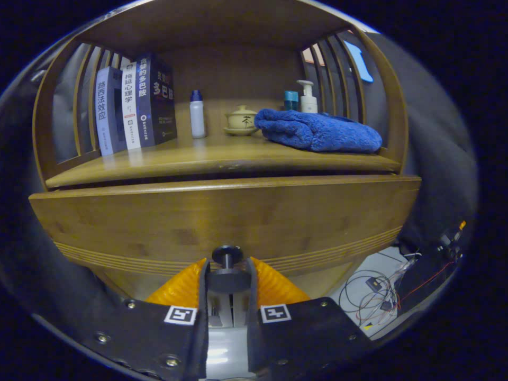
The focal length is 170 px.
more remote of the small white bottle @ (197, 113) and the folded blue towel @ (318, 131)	the small white bottle
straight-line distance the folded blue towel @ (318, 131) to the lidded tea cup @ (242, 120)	21.7cm
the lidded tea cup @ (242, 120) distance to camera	34.8cm
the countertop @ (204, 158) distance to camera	16.4cm
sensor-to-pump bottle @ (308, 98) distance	37.5cm
